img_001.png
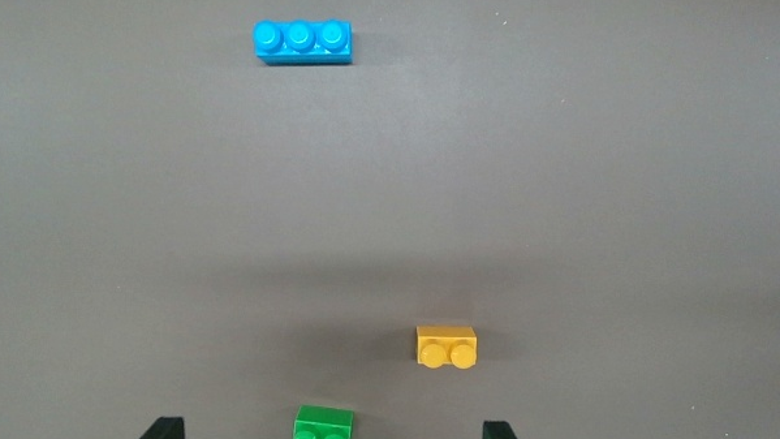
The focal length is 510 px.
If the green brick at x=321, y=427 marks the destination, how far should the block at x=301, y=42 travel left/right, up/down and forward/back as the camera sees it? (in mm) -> right: 12 millimeters / down: 396 millimeters / forward: 70 millimeters
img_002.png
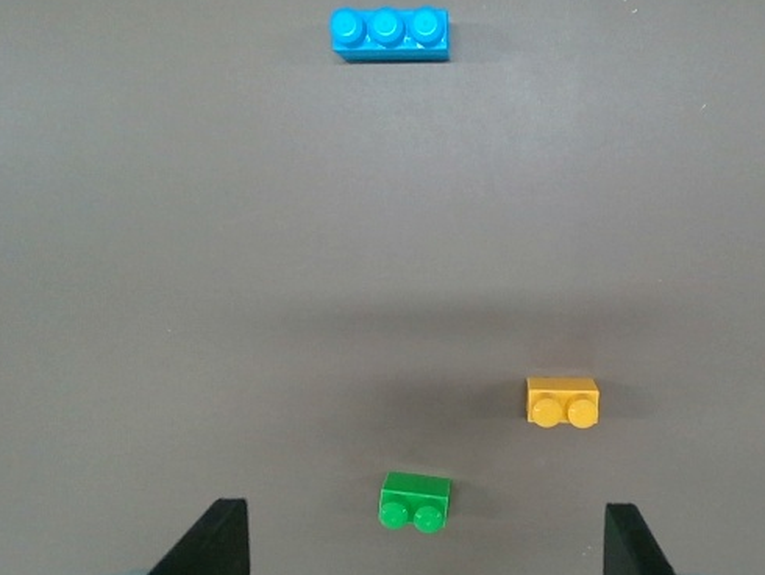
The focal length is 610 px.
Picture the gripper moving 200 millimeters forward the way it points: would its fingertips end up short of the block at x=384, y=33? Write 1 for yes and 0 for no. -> 1
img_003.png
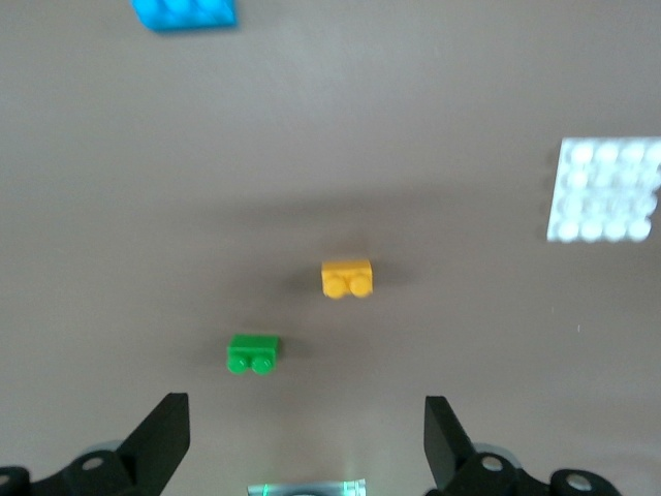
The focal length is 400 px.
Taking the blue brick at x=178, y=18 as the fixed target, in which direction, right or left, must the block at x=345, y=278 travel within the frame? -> left
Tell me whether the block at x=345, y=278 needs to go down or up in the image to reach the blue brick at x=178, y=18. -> up
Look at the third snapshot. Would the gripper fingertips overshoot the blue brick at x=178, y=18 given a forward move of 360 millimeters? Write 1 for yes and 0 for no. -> 1
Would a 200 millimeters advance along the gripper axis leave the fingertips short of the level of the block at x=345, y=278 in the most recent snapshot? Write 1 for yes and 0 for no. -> 1
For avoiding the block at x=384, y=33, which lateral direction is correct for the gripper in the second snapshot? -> right
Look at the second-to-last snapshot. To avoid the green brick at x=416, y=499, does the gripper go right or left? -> right
